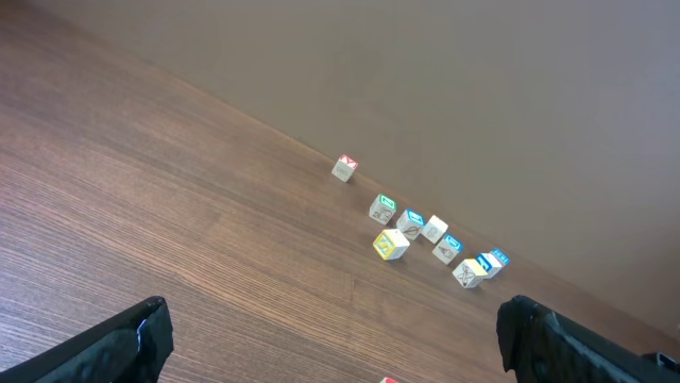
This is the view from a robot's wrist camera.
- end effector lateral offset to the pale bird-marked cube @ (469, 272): right: 18.2 cm
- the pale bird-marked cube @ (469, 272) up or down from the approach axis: down
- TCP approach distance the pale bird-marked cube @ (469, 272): 32.1 cm
